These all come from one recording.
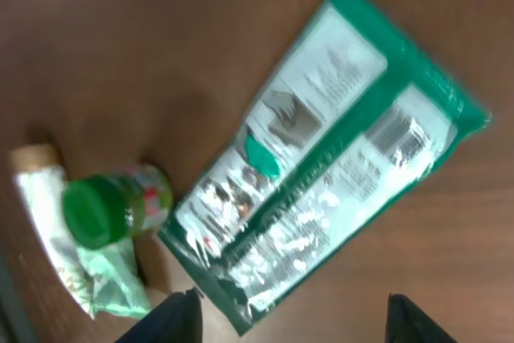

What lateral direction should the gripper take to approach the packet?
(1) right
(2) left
1
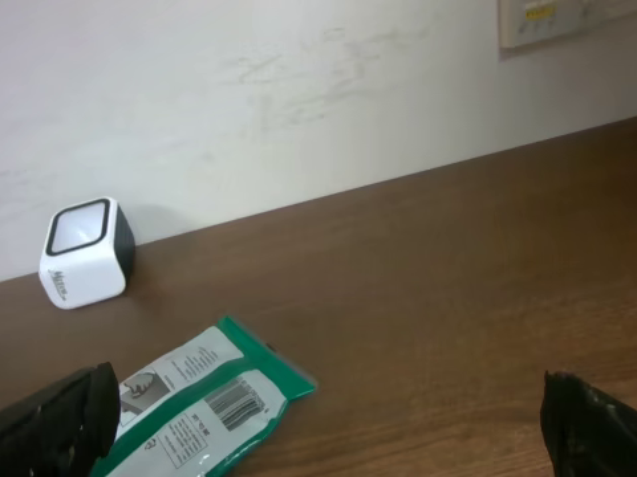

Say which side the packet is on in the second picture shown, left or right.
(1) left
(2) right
1
